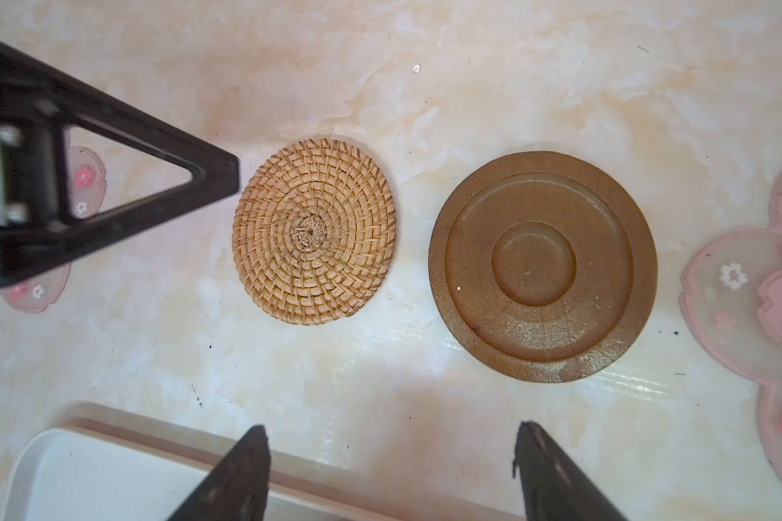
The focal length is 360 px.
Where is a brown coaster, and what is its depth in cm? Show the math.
Location: (541, 264)
Edge pixels: (430, 266), (656, 266)
Size in pixels = 656 − 430 = 226 px
Real size ≈ 10.8 cm
Depth = focal length × real size ÷ size in pixels = 360 × 10.8 ÷ 226 = 17.2 cm
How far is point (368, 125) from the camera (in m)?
0.230
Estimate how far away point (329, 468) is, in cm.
20.0
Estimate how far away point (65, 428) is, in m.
0.225
